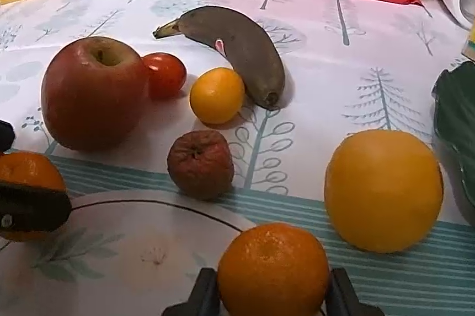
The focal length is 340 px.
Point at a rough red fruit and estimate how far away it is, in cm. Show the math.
Location: (198, 159)
Edges: (191, 131), (208, 199)
Size in pixels = √((208 - 191)² + (199 - 131)²) = 70 px
Actual size ≈ 3.2 cm
Depth = focal length × actual size / size in pixels = 340 × 3.2 / 70 = 15.5 cm
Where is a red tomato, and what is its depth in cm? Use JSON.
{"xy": [167, 72], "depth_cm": 19.3}
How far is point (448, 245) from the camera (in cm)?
15.2
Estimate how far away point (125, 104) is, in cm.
15.4
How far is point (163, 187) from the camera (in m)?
0.163
